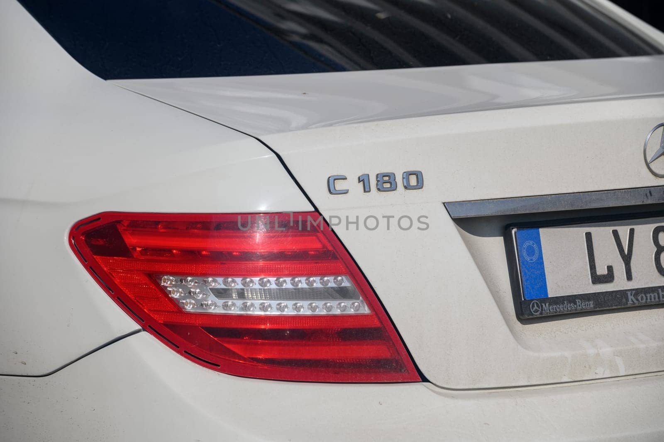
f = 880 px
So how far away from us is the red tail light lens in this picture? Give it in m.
From the viewpoint of this photo, the red tail light lens is 1.22 meters away.
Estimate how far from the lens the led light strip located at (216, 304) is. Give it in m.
The picture puts the led light strip located at (216, 304) at a depth of 1.23 meters.
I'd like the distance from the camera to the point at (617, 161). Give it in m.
The z-distance from the camera to the point at (617, 161) is 1.30 meters.
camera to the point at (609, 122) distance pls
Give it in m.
The distance from the camera to the point at (609, 122) comes out to 1.30 meters.
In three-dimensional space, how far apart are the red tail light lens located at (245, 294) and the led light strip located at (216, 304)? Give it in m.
Measured in 3D, the distance from the red tail light lens located at (245, 294) to the led light strip located at (216, 304) is 0.04 meters.
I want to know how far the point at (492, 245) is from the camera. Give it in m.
Looking through the camera, the point at (492, 245) is about 1.29 meters away.
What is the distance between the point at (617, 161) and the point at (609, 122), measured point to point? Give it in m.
The real-world distance between the point at (617, 161) and the point at (609, 122) is approximately 0.06 meters.
